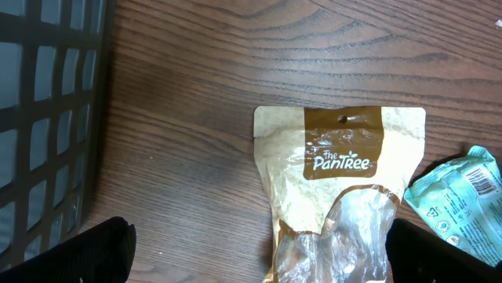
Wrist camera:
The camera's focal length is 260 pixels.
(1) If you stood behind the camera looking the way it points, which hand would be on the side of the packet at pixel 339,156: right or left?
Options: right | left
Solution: right
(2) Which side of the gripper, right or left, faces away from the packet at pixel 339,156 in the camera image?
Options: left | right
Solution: left
